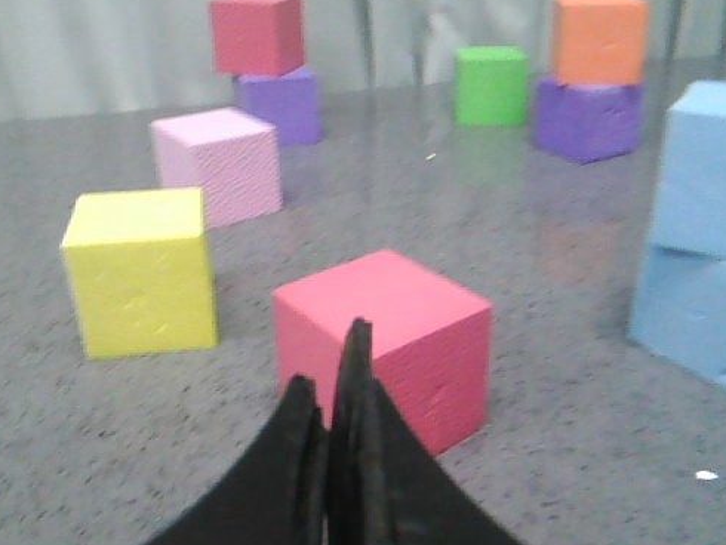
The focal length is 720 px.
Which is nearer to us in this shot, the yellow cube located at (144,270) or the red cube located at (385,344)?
red cube

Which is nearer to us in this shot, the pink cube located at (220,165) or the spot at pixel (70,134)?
pink cube located at (220,165)

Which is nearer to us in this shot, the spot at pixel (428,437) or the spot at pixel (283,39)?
spot at pixel (428,437)

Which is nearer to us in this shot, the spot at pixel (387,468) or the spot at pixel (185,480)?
spot at pixel (387,468)

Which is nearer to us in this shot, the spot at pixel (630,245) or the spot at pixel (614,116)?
spot at pixel (630,245)

